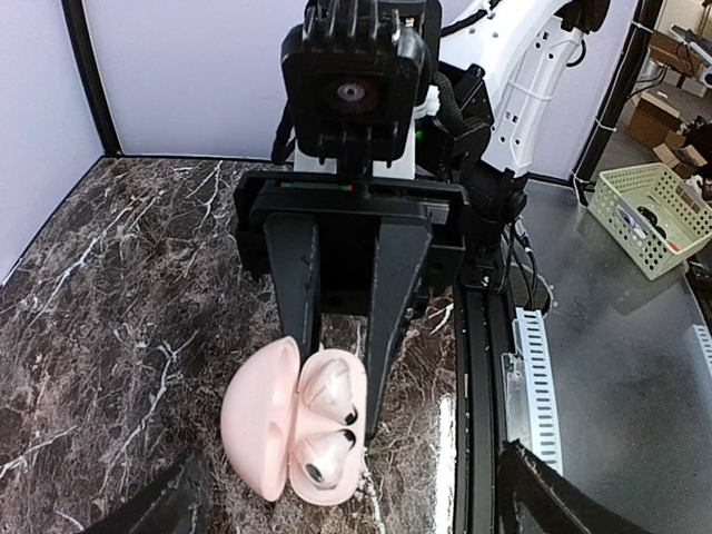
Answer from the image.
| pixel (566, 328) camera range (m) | 0.46 |
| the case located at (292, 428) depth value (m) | 0.10 |
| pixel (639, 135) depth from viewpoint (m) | 2.54 |
